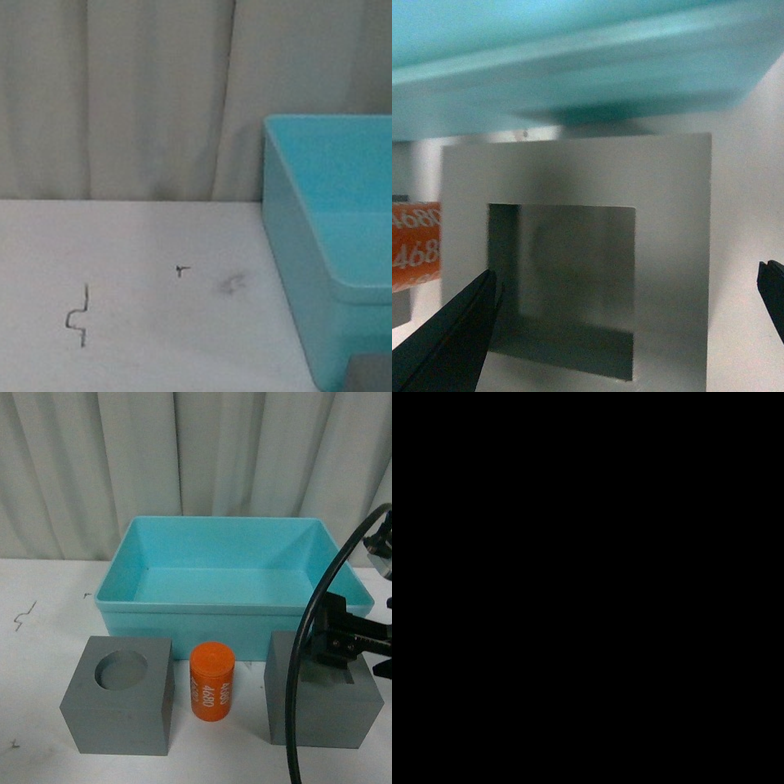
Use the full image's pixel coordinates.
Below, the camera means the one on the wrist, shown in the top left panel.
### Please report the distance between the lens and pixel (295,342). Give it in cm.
~46.5 cm

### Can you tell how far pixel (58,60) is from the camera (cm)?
~52.7 cm

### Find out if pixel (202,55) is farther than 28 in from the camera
no

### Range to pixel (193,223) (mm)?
~587 mm

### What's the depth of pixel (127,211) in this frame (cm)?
~59.9 cm

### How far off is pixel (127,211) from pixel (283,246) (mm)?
~166 mm

